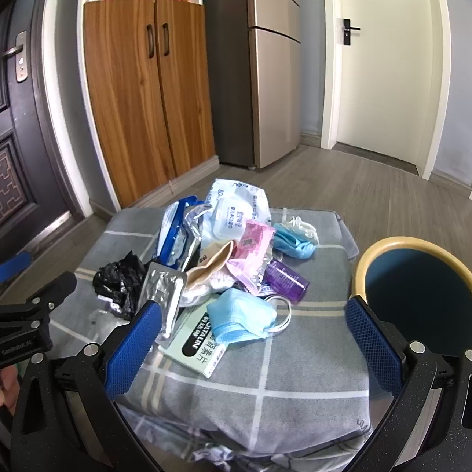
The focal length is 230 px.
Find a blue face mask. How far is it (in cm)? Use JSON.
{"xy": [239, 320], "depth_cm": 23.4}
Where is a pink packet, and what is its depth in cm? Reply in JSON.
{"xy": [254, 241], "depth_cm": 30.6}
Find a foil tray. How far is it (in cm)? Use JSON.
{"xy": [164, 289], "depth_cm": 25.5}
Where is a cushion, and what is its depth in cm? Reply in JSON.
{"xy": [309, 344], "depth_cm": 24.9}
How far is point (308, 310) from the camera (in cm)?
28.7
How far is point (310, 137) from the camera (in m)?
1.475
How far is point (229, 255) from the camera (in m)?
0.264
